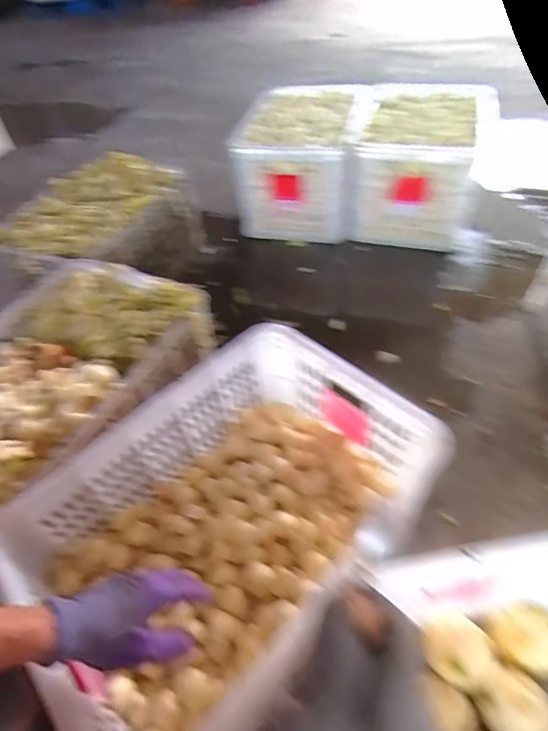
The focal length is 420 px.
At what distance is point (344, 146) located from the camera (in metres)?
1.178

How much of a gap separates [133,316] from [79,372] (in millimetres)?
161

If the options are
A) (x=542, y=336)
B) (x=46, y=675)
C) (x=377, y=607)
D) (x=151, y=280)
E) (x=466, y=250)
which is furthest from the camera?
(x=466, y=250)

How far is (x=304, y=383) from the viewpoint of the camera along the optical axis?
75.8 cm

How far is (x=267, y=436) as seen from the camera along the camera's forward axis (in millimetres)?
747

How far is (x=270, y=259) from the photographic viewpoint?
138.6 cm

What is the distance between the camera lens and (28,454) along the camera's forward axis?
609 mm

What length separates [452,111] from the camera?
4.227 feet

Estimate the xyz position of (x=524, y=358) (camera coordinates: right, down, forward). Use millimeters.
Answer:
(638, -18, 1084)

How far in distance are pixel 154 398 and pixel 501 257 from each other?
1208 mm

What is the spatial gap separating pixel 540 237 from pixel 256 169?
88.7 centimetres

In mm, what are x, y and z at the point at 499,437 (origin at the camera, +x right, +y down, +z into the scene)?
(472, 151, 890)

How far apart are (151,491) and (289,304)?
2.750ft

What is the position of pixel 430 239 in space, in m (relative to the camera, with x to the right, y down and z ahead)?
(0.484, -0.390, 1.303)

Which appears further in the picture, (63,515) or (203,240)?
(203,240)

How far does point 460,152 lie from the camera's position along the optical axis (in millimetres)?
1106

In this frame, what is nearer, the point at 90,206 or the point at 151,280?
the point at 151,280

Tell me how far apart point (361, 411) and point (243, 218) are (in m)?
0.927

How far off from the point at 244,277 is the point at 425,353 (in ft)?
2.061

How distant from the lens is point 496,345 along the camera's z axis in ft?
3.631

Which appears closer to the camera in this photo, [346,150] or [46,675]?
[46,675]

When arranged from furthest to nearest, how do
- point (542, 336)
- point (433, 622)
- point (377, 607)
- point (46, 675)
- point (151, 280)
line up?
point (542, 336) → point (151, 280) → point (433, 622) → point (46, 675) → point (377, 607)

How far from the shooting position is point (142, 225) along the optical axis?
1.110 meters
